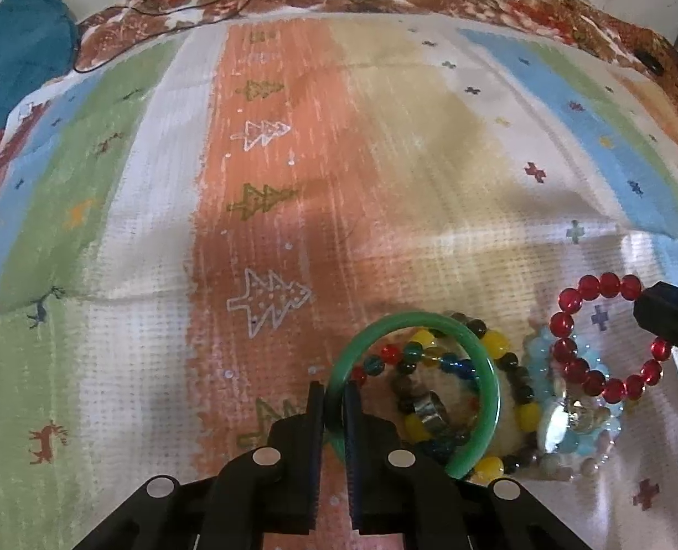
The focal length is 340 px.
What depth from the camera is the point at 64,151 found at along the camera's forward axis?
238 millimetres

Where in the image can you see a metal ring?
(429, 408)

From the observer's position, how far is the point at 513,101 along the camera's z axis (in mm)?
262

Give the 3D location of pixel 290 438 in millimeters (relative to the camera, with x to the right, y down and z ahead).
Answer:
(-13, 44, 84)

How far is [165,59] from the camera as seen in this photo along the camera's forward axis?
308 millimetres

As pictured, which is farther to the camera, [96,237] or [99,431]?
[96,237]

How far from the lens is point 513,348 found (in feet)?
0.49

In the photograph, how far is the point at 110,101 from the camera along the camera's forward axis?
27.3cm

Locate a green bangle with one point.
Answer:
[485,369]

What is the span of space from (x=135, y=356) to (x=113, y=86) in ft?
1.16

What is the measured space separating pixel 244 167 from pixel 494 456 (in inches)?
8.50

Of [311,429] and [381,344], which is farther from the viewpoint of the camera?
[381,344]

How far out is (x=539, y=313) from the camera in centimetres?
15.9

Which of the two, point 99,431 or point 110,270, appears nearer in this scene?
point 99,431

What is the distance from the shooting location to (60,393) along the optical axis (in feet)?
0.42

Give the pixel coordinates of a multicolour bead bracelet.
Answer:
(443, 358)

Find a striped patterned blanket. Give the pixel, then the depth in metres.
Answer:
(272, 167), 0.208 metres

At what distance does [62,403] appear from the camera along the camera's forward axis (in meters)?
0.13

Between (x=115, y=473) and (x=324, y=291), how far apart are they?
138 millimetres

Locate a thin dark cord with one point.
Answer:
(190, 9)

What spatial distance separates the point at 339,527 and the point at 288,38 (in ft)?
1.42

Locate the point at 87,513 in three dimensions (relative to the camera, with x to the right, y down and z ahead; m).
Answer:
(-0.122, 0.111, 0.098)
